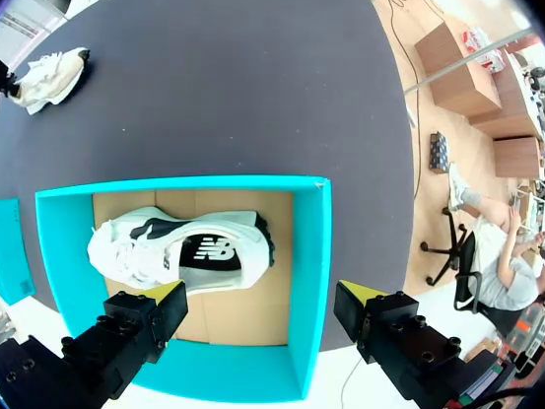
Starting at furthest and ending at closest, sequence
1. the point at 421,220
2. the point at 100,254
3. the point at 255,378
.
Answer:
the point at 421,220
the point at 255,378
the point at 100,254

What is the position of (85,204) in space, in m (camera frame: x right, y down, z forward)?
(-0.325, 0.000, 0.255)

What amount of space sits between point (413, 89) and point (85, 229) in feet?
5.308

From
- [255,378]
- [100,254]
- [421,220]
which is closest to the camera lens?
[100,254]

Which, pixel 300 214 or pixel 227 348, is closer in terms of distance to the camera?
pixel 300 214

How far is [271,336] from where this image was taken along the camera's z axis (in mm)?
322

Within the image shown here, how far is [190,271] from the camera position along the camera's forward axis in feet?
0.814

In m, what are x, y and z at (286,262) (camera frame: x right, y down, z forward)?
(0.022, 0.090, 0.314)

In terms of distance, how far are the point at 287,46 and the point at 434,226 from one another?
4.979ft

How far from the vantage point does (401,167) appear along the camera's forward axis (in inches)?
12.75

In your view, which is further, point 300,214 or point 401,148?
point 401,148

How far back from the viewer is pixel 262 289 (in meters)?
0.314

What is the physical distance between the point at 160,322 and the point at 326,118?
32.9cm

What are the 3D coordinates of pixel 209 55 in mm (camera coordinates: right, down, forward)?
(-104, -256, 279)

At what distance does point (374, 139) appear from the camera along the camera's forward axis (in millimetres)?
315

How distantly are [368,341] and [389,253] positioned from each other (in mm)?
325

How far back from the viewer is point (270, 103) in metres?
0.296

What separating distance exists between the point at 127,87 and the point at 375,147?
1.504 ft

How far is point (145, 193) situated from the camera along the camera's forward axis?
0.283m

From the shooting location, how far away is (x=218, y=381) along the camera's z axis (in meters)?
0.223

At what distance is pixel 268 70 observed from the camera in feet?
0.953

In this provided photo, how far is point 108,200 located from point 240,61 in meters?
0.326

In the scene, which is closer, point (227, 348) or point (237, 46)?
point (237, 46)
